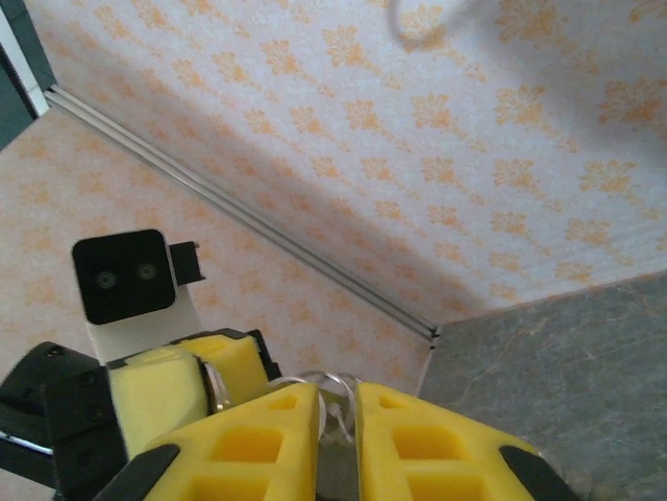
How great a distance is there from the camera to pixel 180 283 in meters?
0.21

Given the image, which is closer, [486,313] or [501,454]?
[501,454]

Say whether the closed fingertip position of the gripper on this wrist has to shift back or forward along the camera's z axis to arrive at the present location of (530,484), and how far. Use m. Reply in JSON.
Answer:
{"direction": "back", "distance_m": 0.039}

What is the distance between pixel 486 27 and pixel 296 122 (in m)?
0.29

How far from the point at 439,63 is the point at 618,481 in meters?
0.46

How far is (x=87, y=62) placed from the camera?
2.283 ft

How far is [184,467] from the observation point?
0.06 m

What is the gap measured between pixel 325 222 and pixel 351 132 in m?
0.26

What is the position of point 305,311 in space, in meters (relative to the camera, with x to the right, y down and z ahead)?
(-0.069, 0.139, 0.880)

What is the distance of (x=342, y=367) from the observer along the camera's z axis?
0.87 m

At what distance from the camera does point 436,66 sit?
41.6 centimetres

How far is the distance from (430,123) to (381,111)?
0.204 feet

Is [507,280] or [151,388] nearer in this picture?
[151,388]

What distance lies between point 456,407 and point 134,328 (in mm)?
624

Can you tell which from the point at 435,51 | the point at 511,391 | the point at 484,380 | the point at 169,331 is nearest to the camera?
the point at 169,331

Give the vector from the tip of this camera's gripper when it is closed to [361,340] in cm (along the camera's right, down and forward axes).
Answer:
(5.2, 17.3, 81.3)

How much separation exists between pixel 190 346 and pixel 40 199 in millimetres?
779

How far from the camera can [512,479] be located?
5.5cm

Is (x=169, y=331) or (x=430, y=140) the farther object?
(x=430, y=140)

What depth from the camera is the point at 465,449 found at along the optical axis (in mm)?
65

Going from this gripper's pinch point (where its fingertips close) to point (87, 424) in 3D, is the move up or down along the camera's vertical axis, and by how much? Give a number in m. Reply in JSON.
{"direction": "down", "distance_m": 0.039}

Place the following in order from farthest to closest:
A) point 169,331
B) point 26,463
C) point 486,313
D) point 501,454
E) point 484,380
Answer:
point 486,313 → point 484,380 → point 26,463 → point 169,331 → point 501,454

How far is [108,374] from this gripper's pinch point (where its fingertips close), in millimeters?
89

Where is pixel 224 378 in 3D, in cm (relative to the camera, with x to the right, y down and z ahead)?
(-3.5, 4.1, 12.6)

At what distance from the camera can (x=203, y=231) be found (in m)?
0.85

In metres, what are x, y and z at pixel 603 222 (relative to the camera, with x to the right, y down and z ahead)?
(0.318, -0.029, 0.482)

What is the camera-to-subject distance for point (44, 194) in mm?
763
